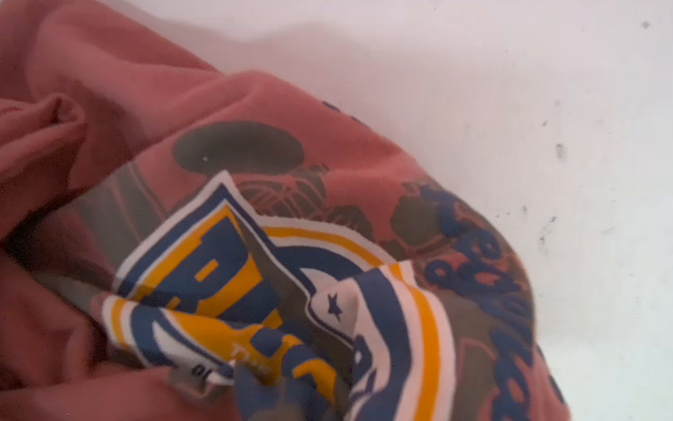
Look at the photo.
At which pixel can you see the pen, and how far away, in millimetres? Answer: No pen visible
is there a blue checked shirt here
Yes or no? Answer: No
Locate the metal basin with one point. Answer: Metal basin not found
